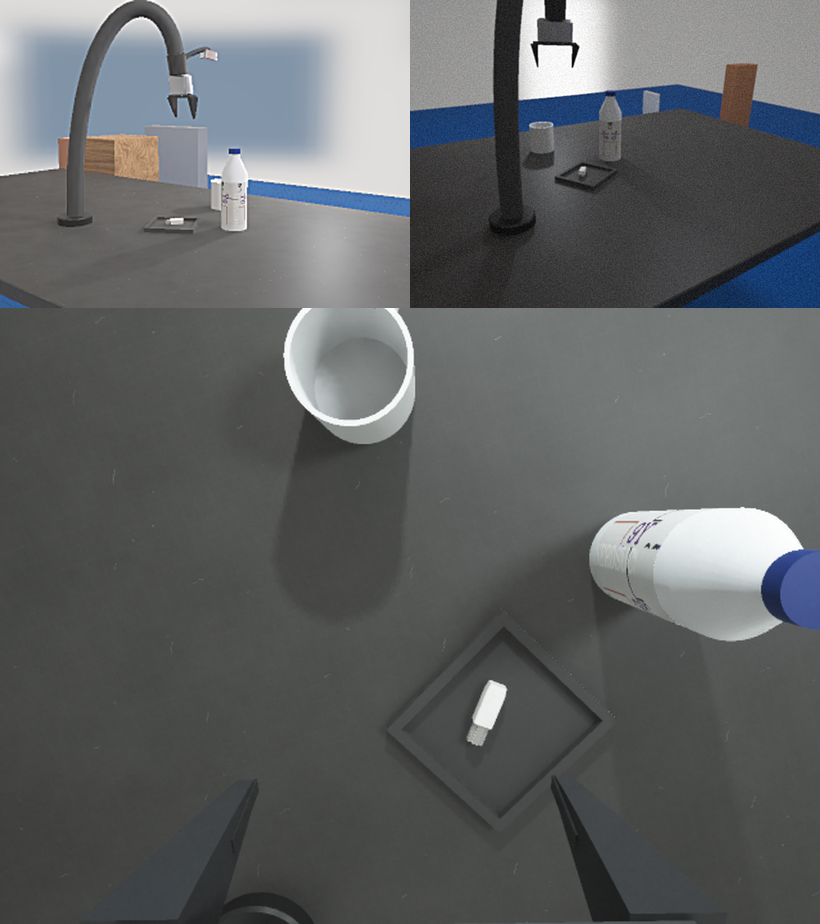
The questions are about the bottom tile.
The z-distance from the camera to the plug located at (485, 711) is 428 mm.
The z-distance from the camera to the mug located at (353, 370) is 404 mm.
The z-distance from the camera to the bottle located at (710, 570) is 266 mm.
The horizontal offset in the image from the tool tip to the bottle located at (710, 570) is 137 mm to the right.
